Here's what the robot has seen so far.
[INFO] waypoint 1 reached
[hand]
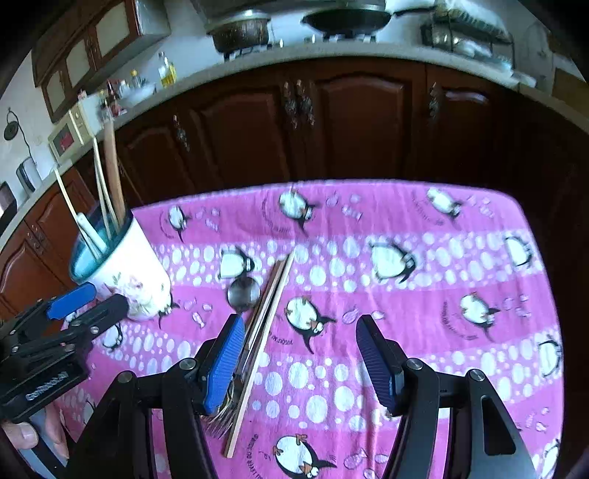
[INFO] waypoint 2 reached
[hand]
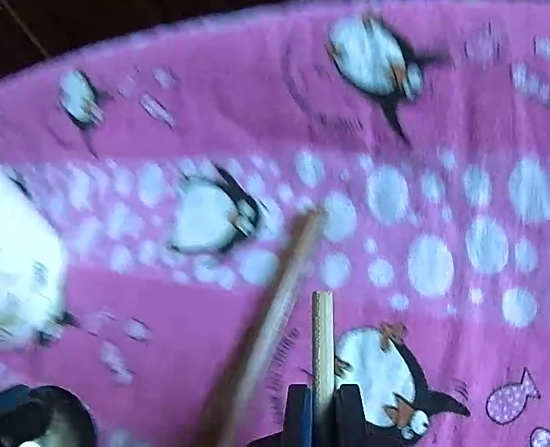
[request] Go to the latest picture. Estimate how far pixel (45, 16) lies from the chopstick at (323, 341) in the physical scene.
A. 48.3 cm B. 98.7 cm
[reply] B. 98.7 cm
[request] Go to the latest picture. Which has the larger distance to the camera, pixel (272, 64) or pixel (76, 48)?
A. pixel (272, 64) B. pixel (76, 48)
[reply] B. pixel (76, 48)
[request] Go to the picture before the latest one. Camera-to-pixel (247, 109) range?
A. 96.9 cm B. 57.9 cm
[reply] B. 57.9 cm
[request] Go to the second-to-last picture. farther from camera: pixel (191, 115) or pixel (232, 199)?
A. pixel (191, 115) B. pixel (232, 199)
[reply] A. pixel (191, 115)
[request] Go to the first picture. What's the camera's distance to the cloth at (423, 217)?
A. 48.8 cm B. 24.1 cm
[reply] B. 24.1 cm
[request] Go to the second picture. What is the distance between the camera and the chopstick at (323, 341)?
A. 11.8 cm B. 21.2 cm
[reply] A. 11.8 cm
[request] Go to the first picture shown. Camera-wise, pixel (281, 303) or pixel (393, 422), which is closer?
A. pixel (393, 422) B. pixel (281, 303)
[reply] A. pixel (393, 422)
